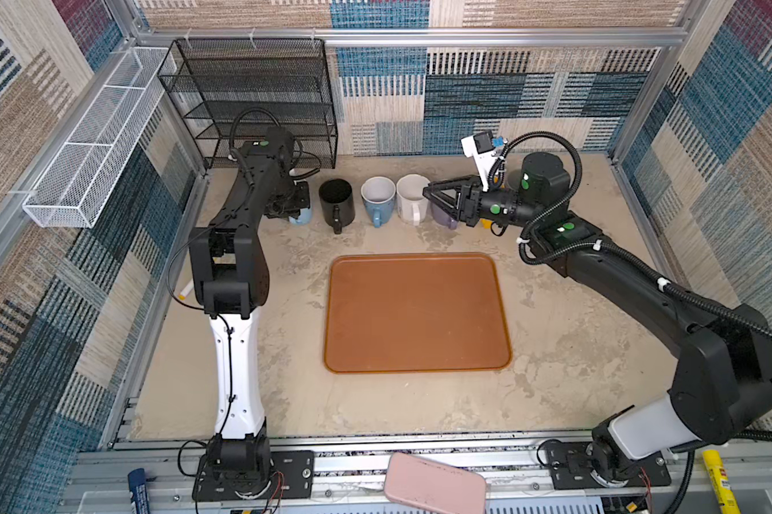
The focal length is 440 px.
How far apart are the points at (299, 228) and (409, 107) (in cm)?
42.5
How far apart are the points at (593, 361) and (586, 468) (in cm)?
19.8
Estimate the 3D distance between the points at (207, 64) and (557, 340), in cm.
100.0
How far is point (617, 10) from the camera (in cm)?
94.7
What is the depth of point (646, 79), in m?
1.083
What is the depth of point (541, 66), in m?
1.065
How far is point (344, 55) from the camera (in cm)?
103.4
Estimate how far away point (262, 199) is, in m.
0.706
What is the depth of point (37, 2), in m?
0.708
